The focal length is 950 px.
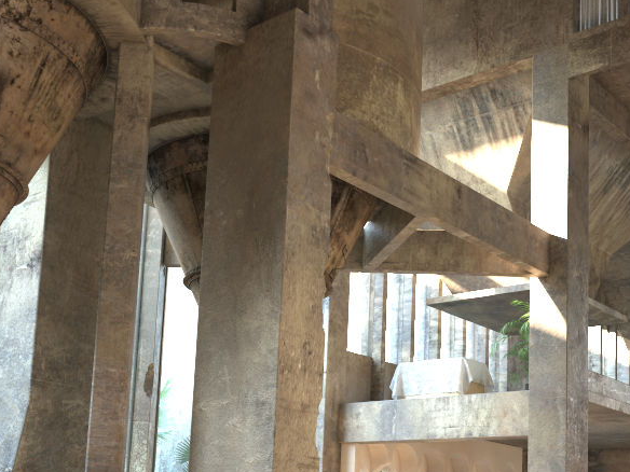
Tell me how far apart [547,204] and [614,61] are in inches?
88.7

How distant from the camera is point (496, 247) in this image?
527 inches

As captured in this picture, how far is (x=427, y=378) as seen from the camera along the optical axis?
16662 mm

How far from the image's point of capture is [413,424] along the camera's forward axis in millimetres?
15803

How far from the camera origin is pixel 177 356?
5685 cm

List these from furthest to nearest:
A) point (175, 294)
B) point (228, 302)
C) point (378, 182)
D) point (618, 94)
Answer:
point (175, 294)
point (618, 94)
point (378, 182)
point (228, 302)

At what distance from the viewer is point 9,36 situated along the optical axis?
8700mm

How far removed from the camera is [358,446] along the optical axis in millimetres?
16673

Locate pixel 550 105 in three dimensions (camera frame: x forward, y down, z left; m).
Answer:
(15.37, -1.98, -3.65)

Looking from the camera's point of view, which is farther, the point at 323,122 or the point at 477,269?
the point at 477,269

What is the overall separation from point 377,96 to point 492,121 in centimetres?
562

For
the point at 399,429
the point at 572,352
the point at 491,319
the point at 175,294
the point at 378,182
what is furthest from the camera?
the point at 175,294

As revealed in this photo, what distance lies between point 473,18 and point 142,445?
901cm

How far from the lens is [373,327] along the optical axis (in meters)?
18.3

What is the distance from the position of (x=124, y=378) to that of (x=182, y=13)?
354cm

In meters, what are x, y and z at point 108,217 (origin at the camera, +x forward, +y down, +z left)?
(9.17, -0.17, 1.98)

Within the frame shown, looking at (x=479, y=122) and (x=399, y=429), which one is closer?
(x=399, y=429)

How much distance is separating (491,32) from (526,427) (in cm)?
657

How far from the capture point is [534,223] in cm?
1495

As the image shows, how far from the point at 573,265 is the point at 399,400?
3739 millimetres

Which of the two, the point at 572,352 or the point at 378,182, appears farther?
the point at 572,352

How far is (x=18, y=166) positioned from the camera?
9202mm

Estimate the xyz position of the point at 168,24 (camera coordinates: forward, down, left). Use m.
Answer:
(9.47, -1.98, 1.40)
